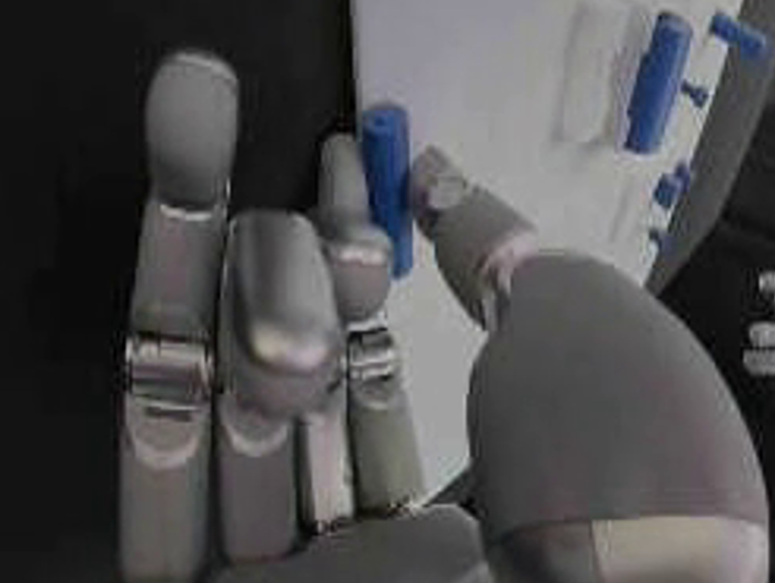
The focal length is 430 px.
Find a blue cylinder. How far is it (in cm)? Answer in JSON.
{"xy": [660, 70], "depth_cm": 18.0}
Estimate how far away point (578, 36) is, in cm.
17.1
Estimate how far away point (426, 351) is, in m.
0.22
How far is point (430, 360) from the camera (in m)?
0.23
